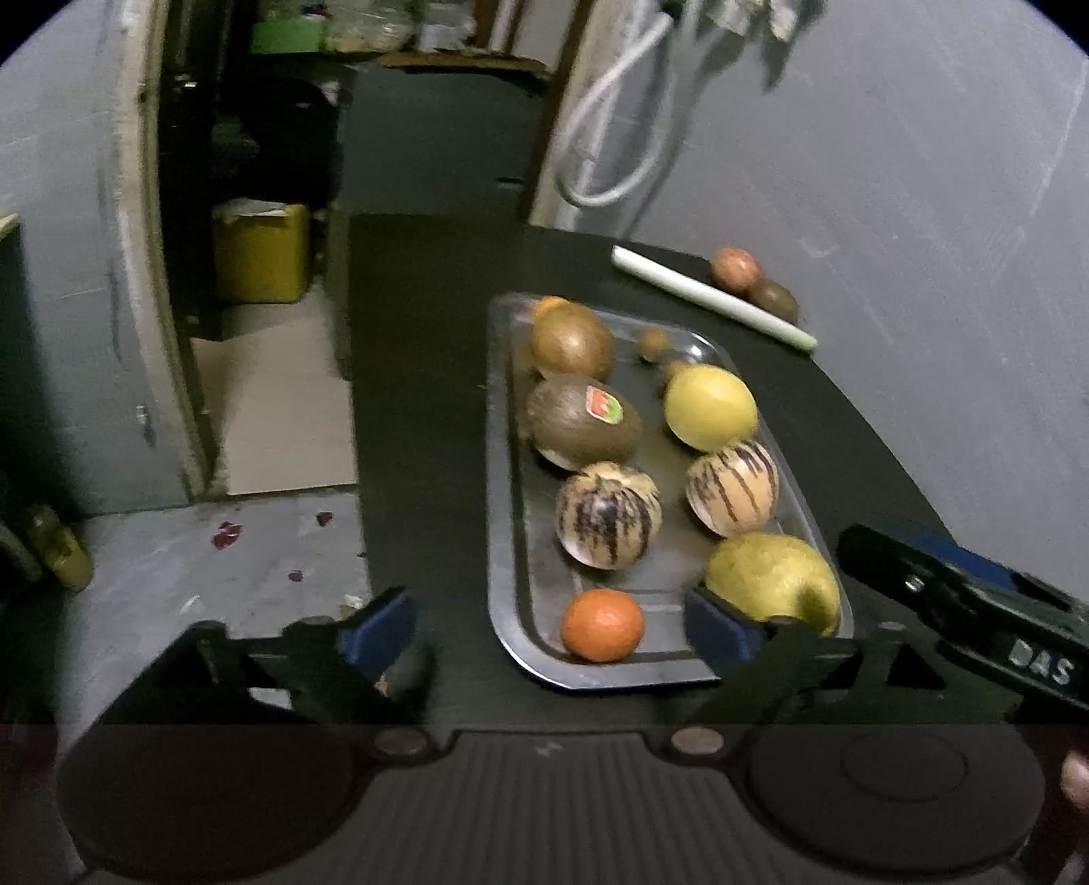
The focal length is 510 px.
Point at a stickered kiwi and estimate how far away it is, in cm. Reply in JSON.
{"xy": [582, 423], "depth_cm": 25.5}
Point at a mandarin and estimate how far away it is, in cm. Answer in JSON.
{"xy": [603, 625], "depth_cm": 19.2}
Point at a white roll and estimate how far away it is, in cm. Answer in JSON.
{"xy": [708, 297], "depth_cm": 49.6}
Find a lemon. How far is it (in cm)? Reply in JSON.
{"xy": [710, 408], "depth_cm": 29.9}
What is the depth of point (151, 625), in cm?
76.5
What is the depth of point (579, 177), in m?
0.764
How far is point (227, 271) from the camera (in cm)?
134.7
